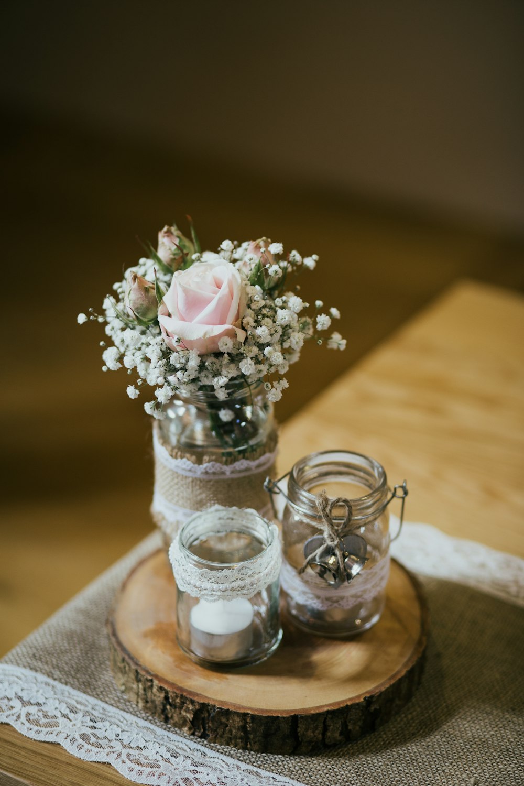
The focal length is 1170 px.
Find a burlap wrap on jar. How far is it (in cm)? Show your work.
Location: (207, 481)
Edge pixels: (154, 490), (273, 468)
Size in the image = sqrt((273 - 154)**2 + (490 - 468)**2) = 121 px
Real size ~ 9.3 cm
Distance from the camera = focal length * real size / size in the image = 1170 * 9.3 / 121 = 89.9 cm
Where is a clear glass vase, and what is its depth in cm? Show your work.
Location: (213, 454)
Edge pixels: (158, 525), (263, 388)
Size in the image = sqrt((263 - 158)**2 + (525 - 388)**2) = 173 px
Real size ~ 13.1 cm
Distance from the camera = focal length * real size / size in the image = 1170 * 13.1 / 173 = 88.6 cm
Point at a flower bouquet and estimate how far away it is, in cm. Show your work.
Location: (210, 363)
Edge pixels: (170, 537), (224, 240)
Size in the image = sqrt((224 - 170)**2 + (537 - 240)**2) = 302 px
Real size ~ 21.6 cm
Distance from the camera = focal length * real size / size in the image = 1170 * 21.6 / 302 = 83.7 cm
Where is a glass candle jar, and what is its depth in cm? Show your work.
Location: (336, 543)
Edge pixels: (331, 636), (339, 450)
Size in the image = sqrt((339 - 331)**2 + (636 - 450)**2) = 186 px
Real size ~ 13.7 cm
Distance from the camera = focal length * real size / size in the image = 1170 * 13.7 / 186 = 86.2 cm
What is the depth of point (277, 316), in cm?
81.3
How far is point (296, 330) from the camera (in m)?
0.832
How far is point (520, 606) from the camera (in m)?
0.986
